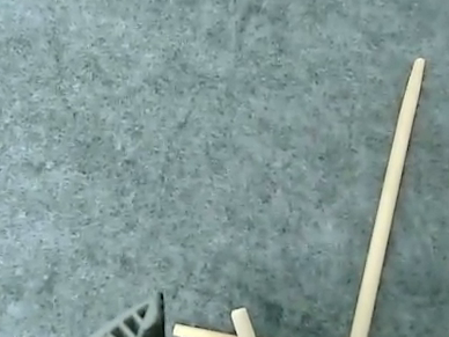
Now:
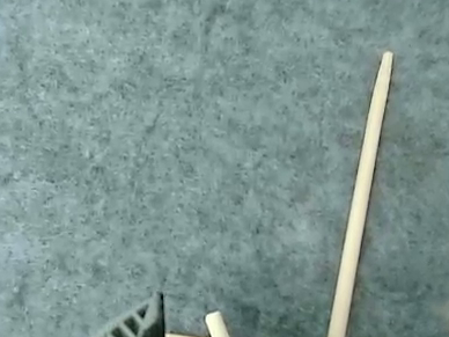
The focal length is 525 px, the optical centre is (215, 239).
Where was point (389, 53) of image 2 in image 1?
[421, 60]
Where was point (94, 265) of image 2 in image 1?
[122, 257]
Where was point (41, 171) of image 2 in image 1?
[73, 162]
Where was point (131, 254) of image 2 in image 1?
[159, 247]
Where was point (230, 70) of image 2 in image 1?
[263, 69]
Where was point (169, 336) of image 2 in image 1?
[193, 331]
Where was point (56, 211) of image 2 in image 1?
[86, 202]
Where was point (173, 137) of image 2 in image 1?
[204, 133]
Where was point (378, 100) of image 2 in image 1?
[409, 105]
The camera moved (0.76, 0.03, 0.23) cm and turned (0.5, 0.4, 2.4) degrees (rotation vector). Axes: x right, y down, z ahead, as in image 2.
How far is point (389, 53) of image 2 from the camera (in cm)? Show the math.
In image 1: (421, 60)
Lens distortion: small
With the camera's turn undone = (421, 60) rotated by (-0.5, -0.4, -2.4) degrees = (409, 57)
Disparity in x = 409 - 389 = 20 px
Pixels from centre = 409 - 215 = 194 px
Depth = (focal length * move right - pixels from centre * move ahead) / disparity = (525 * 0.76 - 194 * 0.23) / 20 = (399 - 44.62) / 20 = 354.38 / 20 = 17.7 cm
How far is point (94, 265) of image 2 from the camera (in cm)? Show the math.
In image 1: (122, 257)
Lens distortion: small
With the camera's turn undone = (122, 257) rotated by (-0.5, -0.4, -2.4) degrees = (119, 266)
Disparity in x = 119 - 94 = 25 px
Pixels from centre = 119 - 215 = -96 px
Depth = (focal length * move right - pixels from centre * move ahead) / disparity = (525 * 0.76 - (-96) * 0.23) / 25 = (399 - (-22.08)) / 25 = 421.08 / 25 = 16.8 cm
